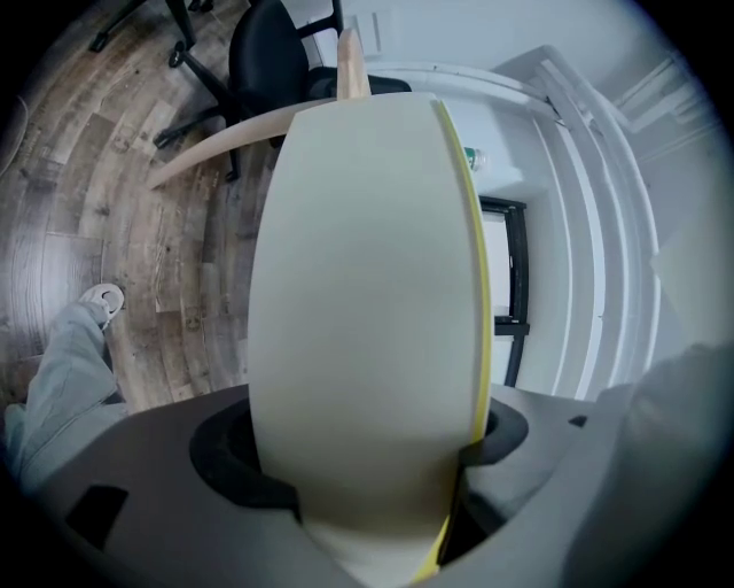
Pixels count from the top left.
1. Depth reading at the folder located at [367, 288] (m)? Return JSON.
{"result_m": 0.063}
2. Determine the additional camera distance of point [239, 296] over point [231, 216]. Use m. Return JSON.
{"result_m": 0.111}
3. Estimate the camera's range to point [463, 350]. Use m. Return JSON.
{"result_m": 0.061}
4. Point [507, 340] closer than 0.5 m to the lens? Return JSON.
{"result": false}
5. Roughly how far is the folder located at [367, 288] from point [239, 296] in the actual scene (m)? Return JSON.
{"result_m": 1.016}
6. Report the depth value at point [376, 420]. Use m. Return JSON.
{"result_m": 0.060}
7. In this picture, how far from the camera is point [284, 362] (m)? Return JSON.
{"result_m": 0.062}
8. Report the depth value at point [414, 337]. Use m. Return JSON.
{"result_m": 0.062}
